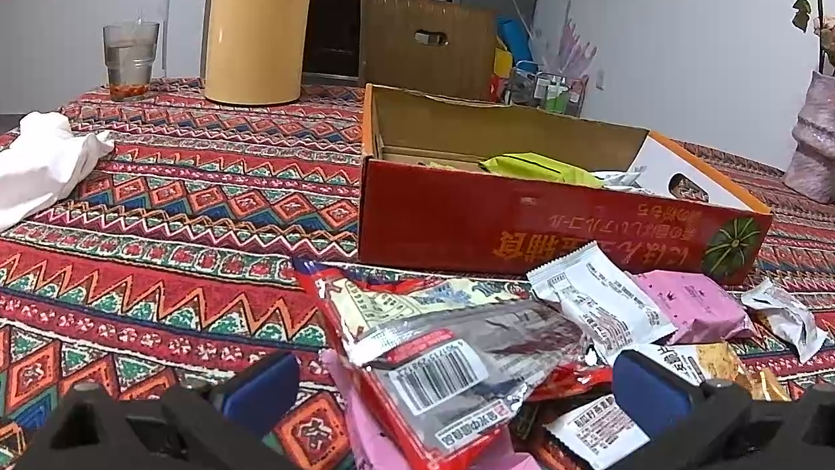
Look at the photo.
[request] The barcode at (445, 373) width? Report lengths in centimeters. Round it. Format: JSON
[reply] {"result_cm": 2}
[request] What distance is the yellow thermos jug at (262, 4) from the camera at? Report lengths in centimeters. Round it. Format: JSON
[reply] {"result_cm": 54}
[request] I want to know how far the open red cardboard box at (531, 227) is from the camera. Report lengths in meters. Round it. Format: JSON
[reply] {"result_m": 0.31}
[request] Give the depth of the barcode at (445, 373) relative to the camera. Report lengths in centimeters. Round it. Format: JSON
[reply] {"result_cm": 17}
